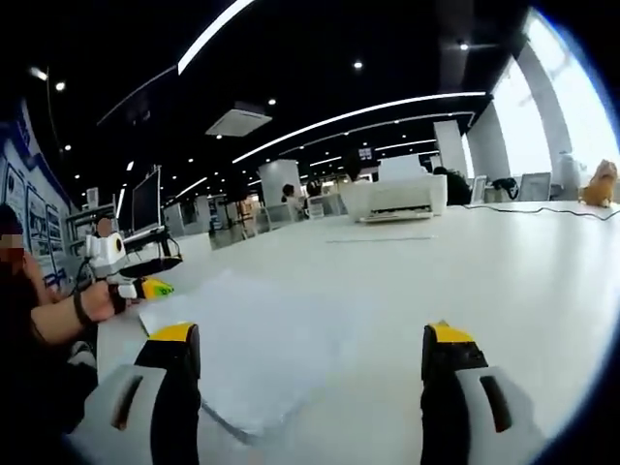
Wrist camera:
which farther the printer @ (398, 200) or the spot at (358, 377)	The printer @ (398, 200)
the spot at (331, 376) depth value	0.12 m
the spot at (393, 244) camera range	0.42 m
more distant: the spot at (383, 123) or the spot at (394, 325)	The spot at (383, 123)
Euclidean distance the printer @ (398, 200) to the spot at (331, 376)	0.72 m
